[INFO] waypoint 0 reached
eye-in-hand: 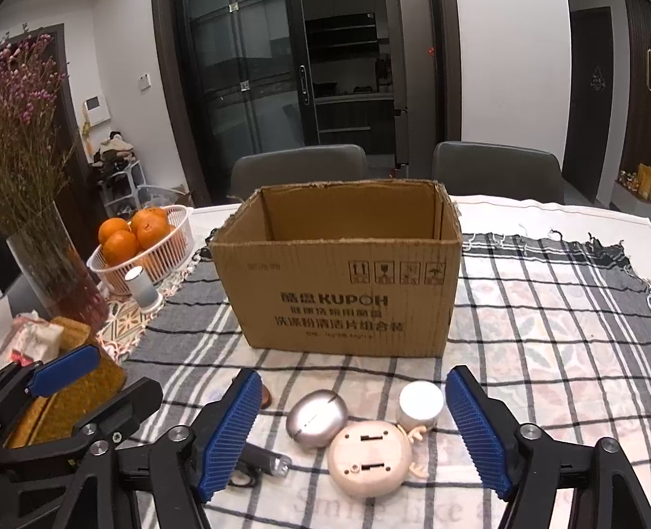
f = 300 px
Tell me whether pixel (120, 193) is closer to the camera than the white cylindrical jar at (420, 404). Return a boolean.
false
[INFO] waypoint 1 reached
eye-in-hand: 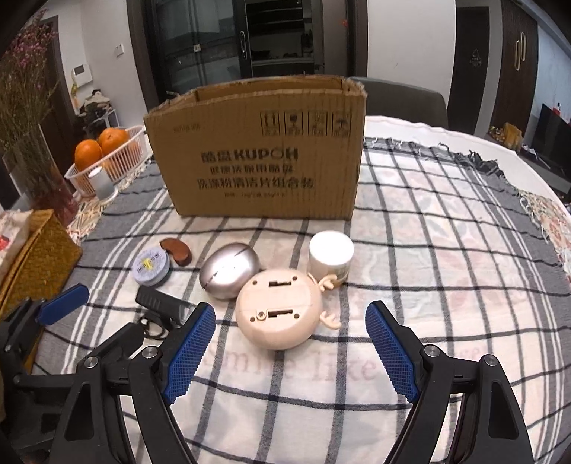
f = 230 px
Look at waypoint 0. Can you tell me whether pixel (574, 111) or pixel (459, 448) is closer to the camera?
pixel (459, 448)
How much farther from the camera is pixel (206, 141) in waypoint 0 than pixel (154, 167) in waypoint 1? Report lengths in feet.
4.0
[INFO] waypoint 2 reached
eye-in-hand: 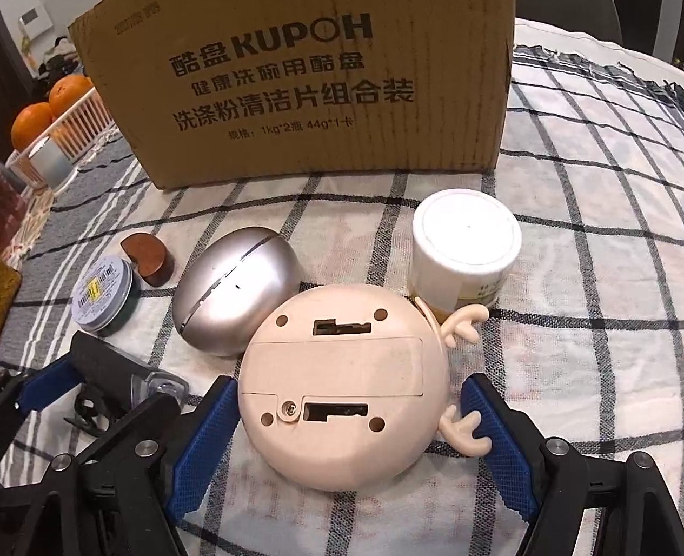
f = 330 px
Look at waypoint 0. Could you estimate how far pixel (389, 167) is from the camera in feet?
9.7
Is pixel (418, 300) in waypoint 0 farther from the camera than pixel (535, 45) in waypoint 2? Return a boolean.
false
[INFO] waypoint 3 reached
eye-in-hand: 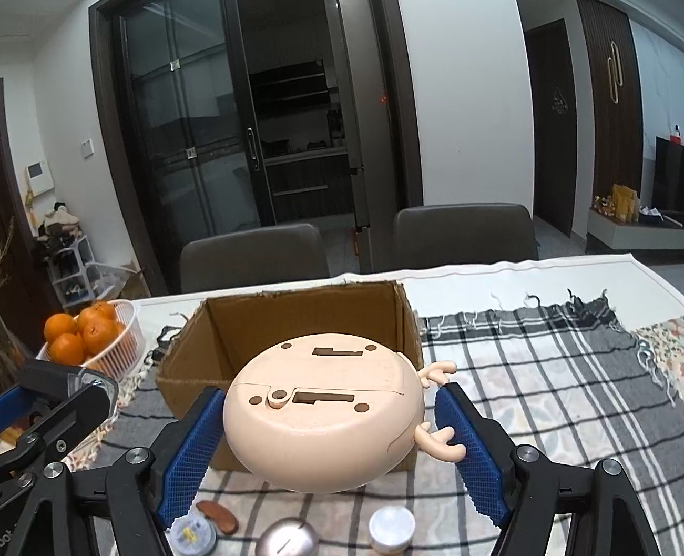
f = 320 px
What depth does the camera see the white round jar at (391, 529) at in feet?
0.7
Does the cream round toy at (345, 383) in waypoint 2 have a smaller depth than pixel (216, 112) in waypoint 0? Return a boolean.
true
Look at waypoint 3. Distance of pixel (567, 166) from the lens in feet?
7.9
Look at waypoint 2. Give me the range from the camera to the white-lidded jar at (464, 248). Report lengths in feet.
0.3
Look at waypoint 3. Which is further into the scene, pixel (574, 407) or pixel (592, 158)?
pixel (592, 158)
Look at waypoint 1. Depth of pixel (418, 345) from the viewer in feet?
0.2
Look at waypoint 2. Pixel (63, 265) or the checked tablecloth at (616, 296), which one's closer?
checked tablecloth at (616, 296)
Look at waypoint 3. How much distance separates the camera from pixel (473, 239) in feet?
2.4
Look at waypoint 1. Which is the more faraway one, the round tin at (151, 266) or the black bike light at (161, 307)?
round tin
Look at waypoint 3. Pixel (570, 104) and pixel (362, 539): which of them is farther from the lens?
pixel (570, 104)
